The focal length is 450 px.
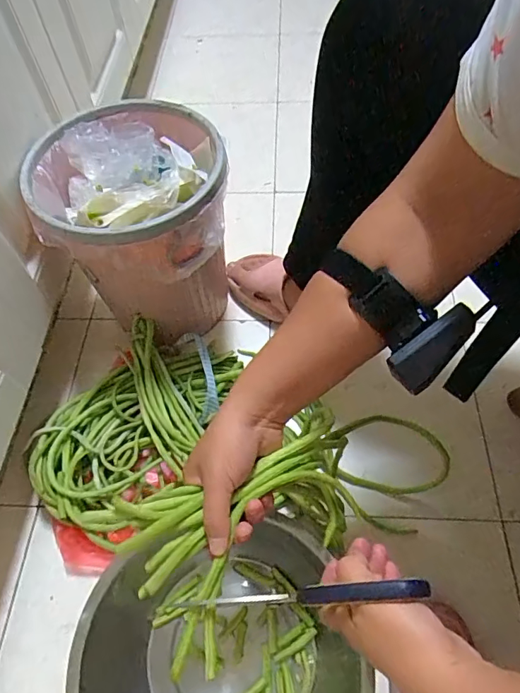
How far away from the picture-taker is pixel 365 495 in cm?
58.8

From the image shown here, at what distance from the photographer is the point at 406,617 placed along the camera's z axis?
0.267m

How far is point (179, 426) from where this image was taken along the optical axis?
0.608 m

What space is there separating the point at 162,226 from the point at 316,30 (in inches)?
50.72

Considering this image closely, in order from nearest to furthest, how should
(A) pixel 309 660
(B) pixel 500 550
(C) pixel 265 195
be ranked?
(A) pixel 309 660 → (B) pixel 500 550 → (C) pixel 265 195

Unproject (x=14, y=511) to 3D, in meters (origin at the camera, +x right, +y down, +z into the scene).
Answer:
(-0.328, 0.220, 0.606)

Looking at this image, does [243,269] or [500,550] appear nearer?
[500,550]

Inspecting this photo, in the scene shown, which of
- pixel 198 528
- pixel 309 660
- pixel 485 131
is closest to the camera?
pixel 485 131

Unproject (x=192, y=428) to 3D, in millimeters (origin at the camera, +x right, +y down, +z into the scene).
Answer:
(-91, 111, 614)

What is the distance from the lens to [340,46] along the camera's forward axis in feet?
1.341

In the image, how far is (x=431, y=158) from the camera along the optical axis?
301 millimetres

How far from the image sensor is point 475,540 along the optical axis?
22.21 inches

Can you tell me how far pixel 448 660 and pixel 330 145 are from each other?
0.474 meters

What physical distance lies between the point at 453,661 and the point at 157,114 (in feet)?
2.111

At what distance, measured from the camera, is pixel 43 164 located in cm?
55.4

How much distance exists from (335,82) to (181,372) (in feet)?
1.361

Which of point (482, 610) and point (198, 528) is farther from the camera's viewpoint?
point (482, 610)

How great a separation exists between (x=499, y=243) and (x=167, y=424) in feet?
1.451

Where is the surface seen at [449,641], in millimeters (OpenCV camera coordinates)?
(107, 166, 255)

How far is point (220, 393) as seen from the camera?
643 mm

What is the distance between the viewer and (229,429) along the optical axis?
34.9cm

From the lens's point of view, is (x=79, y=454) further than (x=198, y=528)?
Yes

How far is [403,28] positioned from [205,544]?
0.484m
